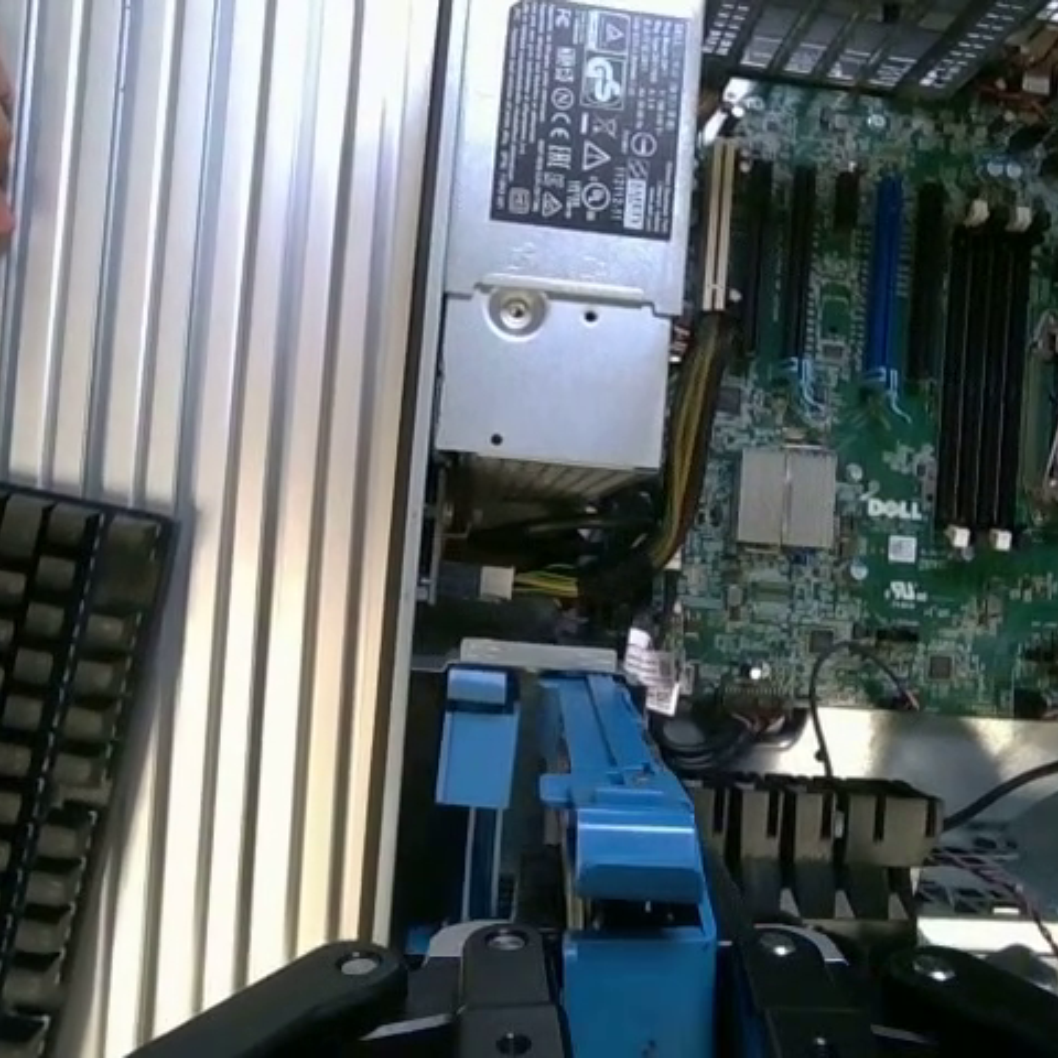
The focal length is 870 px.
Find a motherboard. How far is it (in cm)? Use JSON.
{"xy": [981, 472], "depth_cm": 39.2}
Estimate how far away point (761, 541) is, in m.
0.378
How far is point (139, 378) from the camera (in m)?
0.384
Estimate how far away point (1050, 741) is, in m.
0.408
